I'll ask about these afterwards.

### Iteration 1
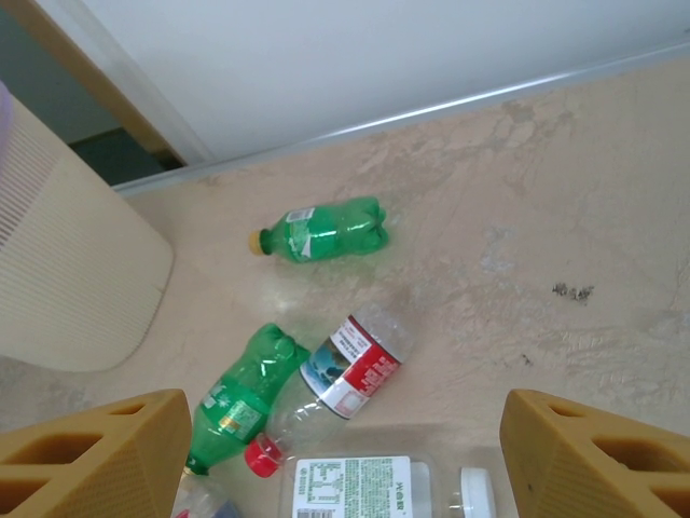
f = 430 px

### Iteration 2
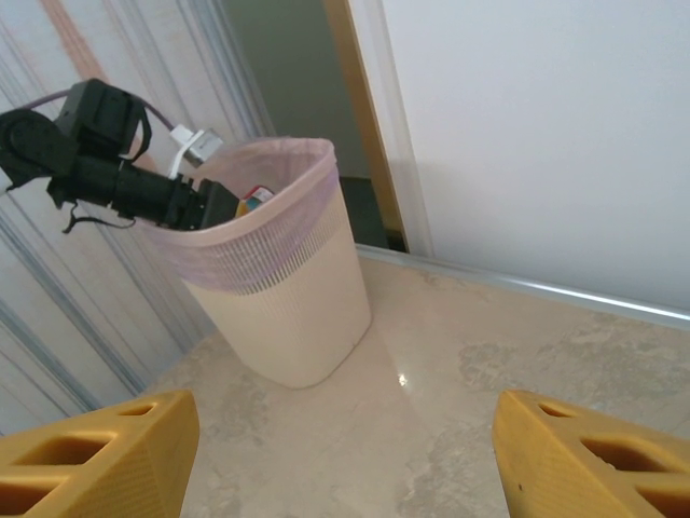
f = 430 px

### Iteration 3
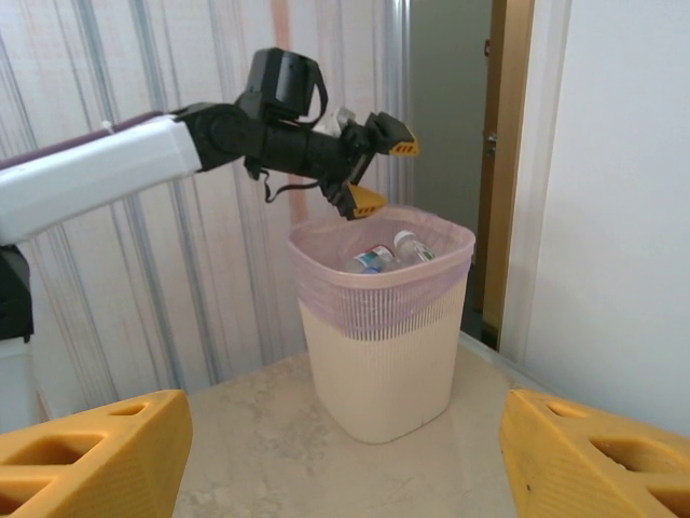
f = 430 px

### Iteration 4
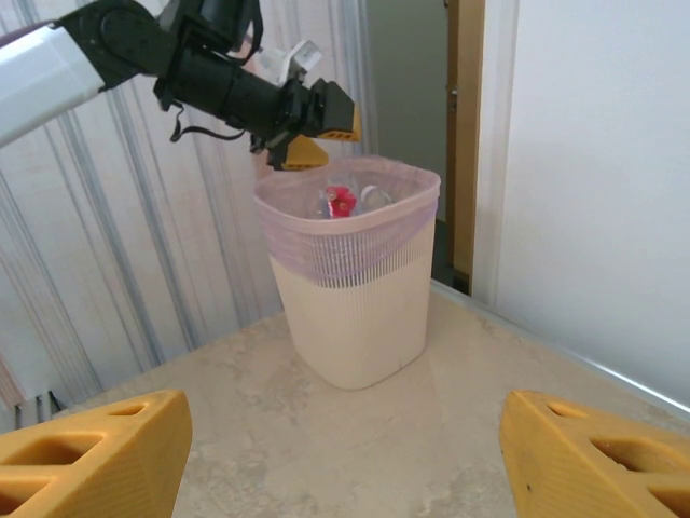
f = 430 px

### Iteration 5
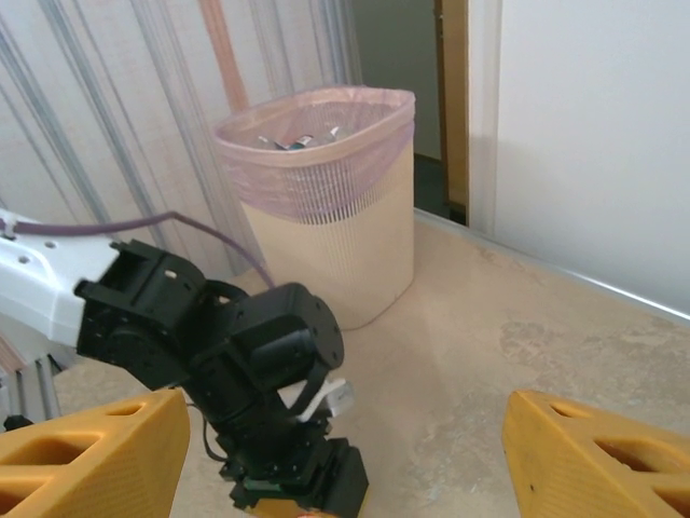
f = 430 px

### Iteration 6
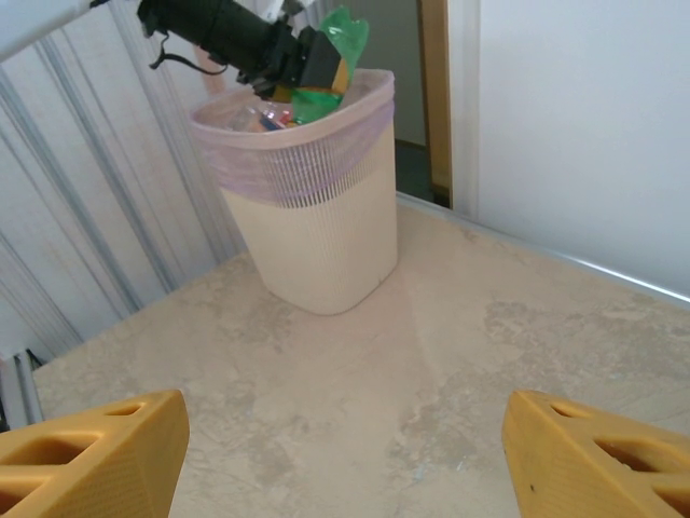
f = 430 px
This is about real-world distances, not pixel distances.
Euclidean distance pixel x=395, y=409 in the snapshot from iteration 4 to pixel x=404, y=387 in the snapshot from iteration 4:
4.6 cm
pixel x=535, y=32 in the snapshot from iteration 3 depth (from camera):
68.5 cm
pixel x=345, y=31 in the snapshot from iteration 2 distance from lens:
71.9 cm
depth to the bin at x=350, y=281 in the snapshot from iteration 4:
56.5 cm
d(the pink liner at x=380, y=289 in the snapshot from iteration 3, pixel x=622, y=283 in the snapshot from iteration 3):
42.2 cm
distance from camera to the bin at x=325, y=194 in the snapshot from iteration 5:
51.3 cm
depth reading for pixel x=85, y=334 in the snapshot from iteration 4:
74.9 cm
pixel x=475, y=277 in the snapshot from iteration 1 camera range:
41.1 cm
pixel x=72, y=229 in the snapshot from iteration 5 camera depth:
28.8 cm
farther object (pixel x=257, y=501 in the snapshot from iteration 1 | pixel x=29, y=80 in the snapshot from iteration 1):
Pixel x=29, y=80 in the snapshot from iteration 1
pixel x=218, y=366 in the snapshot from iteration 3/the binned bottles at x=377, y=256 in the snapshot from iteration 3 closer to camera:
The binned bottles at x=377, y=256 in the snapshot from iteration 3
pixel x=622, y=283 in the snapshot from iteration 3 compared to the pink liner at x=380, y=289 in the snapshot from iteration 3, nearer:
The pink liner at x=380, y=289 in the snapshot from iteration 3
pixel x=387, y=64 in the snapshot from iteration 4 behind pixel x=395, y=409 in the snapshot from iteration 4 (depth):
204.6 cm
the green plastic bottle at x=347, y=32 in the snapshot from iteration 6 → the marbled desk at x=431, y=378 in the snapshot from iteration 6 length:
42.3 cm
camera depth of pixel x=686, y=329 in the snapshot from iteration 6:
52.1 cm
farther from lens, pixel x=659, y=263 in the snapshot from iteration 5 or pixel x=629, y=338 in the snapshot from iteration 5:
Pixel x=659, y=263 in the snapshot from iteration 5
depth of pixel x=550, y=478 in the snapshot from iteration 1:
7.4 cm
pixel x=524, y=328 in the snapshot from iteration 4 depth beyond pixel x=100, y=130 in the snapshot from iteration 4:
13.3 cm
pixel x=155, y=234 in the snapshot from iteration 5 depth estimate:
78.0 cm
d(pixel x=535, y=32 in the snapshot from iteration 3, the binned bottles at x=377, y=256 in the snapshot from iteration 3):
44.4 cm
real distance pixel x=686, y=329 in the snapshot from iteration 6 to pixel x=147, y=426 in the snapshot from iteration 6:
64.3 cm
